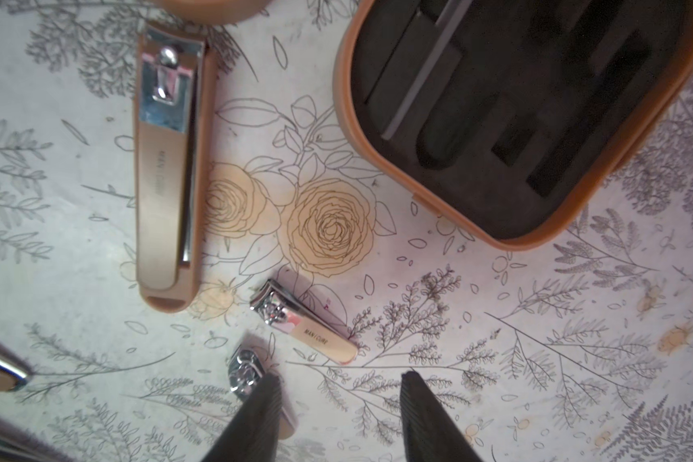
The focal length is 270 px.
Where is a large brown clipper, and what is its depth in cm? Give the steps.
Pixel: (168, 167)
Edge pixels: (156, 309), (180, 30)
Size in pixels = √((180 − 156)² + (309 − 30)²) = 280 px
Actual size ≈ 8.8 cm
Distance = focal length × actual size / size in pixels = 270 × 8.8 / 280 = 8.5 cm
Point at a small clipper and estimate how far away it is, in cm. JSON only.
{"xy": [304, 331], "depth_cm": 11.5}
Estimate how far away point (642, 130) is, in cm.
9.9
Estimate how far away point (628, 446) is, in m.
0.211
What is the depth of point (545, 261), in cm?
13.8
